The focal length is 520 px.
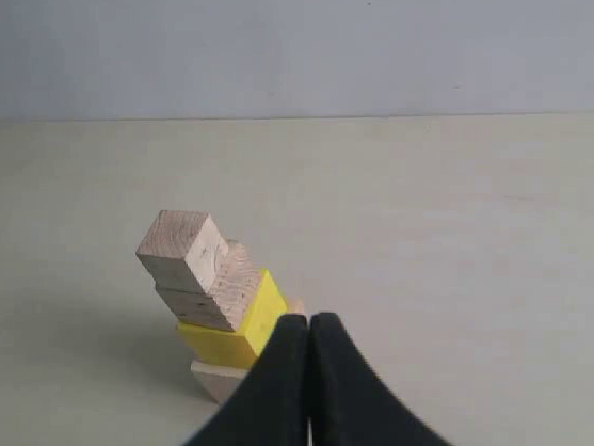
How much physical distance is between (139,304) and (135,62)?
14.32 inches

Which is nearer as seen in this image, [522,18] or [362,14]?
[522,18]

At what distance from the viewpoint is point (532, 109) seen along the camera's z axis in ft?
2.117

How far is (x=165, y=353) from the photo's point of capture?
560 millimetres

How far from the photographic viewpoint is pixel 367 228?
0.601 m

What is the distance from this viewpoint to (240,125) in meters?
0.784

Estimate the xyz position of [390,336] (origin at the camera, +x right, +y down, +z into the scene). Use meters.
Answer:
(0.090, 0.109, 0.510)

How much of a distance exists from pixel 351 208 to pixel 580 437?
0.320 meters

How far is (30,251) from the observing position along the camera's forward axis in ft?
2.358

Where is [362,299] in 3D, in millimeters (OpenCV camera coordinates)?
(67, 79, 544)

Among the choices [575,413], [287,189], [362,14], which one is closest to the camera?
[575,413]

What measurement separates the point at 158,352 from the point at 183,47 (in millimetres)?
407

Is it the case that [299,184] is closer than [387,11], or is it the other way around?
[387,11]

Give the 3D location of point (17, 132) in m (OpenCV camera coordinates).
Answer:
(-0.488, -0.158, 0.928)

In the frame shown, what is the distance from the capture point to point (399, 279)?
21.56 inches

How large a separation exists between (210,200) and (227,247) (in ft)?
1.083

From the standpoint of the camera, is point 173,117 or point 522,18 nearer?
point 522,18

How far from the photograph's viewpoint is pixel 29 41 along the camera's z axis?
78.9 centimetres

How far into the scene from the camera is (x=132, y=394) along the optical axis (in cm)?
54.0

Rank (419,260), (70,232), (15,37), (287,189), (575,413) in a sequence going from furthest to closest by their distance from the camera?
(15,37)
(70,232)
(287,189)
(419,260)
(575,413)

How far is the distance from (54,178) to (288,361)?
812 mm

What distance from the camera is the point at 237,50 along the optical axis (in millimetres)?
695

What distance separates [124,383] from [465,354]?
1.115 feet
